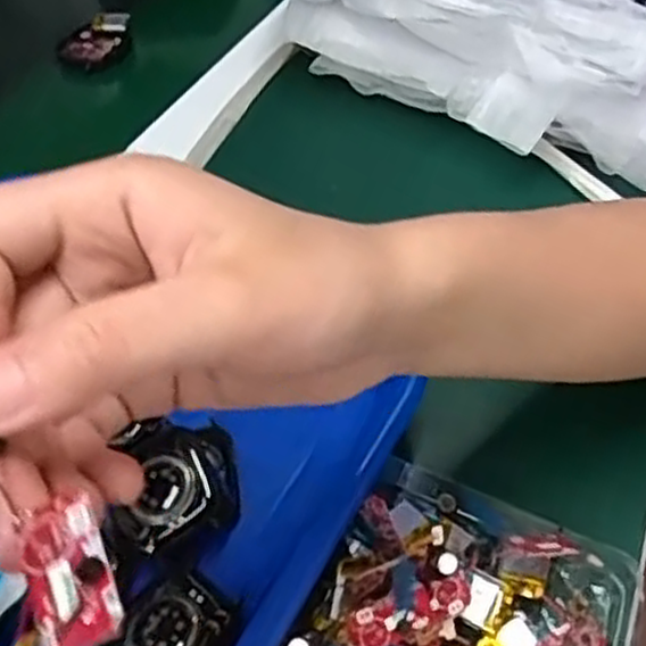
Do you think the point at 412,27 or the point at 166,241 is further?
the point at 412,27

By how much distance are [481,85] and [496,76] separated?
0.011m

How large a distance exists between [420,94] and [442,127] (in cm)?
2.6

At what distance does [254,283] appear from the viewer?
0.196 m

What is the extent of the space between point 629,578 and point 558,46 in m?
0.283

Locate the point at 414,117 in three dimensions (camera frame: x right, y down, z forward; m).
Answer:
(0.058, -0.131, 0.522)

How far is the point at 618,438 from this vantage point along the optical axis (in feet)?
1.183

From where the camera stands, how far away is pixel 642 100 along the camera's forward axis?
1.476ft

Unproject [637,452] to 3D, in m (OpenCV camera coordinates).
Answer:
(0.136, 0.056, 0.359)

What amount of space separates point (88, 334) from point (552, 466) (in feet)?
0.806

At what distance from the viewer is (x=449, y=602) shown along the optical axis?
30.9 centimetres

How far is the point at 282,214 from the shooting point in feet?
0.745

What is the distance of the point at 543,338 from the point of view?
29.0cm

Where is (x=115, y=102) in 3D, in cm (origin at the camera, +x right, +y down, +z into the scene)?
(-27.5, -29.7, 114.5)

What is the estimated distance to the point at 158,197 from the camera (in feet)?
0.680

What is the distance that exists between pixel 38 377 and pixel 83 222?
4.4 centimetres

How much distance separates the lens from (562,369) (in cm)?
31.1

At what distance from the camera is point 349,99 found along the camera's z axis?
0.534 metres

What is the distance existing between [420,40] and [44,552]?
1.300 feet
